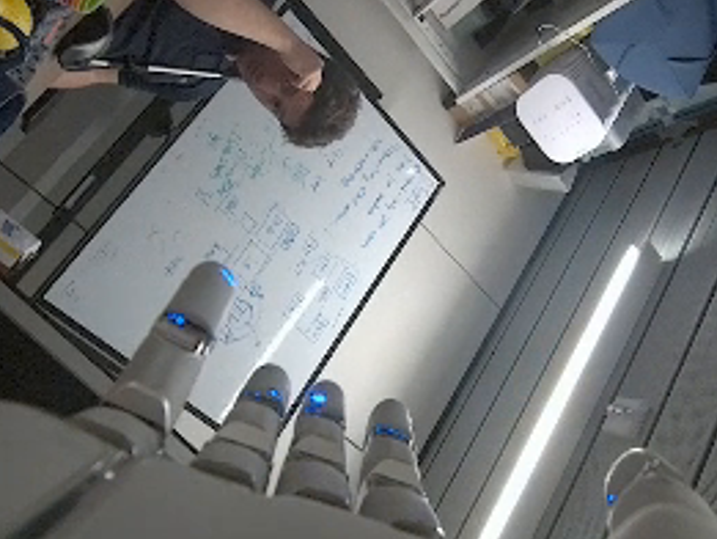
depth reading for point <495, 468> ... 2.08 m
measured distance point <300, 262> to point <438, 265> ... 0.75 m
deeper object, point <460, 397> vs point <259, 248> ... Point <460, 397>
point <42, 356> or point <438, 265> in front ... Point <42, 356>
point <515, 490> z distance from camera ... 1.82 m
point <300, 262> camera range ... 2.01 m
